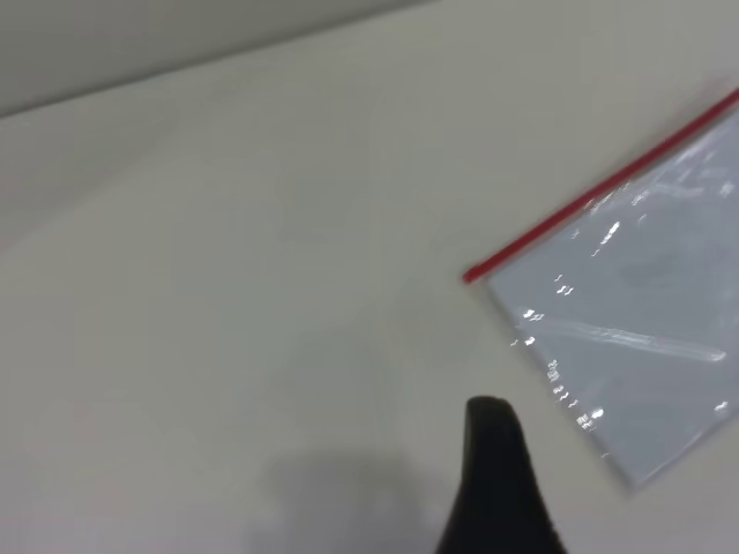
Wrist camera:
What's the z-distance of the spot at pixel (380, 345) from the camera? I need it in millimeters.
637 millimeters

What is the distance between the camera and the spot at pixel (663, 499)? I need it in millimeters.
603 millimeters

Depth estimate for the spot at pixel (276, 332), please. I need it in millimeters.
642 millimeters

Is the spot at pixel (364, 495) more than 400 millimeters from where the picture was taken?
Yep

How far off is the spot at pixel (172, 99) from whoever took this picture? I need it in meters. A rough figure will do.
0.70 meters

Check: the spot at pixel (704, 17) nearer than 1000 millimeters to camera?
Yep

